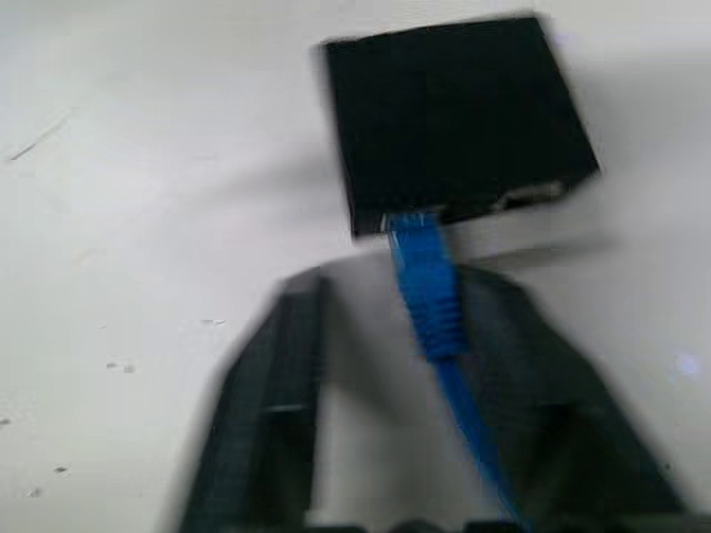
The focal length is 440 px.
**Question:** From where this photo was taken, how far away is the small black box @ <456, 117>? Answer in a sentence. If it isn't there, say "not visible".
**Answer:** I'd say 8.9 centimeters.

**Question:** how far away is the point at <557, 359> from the camera in this shot
Answer in a sentence.
**Answer:** The point at <557, 359> sits about 6.8 centimeters away.

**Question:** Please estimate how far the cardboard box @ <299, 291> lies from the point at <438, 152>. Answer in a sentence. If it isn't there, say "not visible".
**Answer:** not visible

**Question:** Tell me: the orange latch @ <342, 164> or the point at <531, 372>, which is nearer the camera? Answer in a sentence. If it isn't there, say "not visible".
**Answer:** not visible

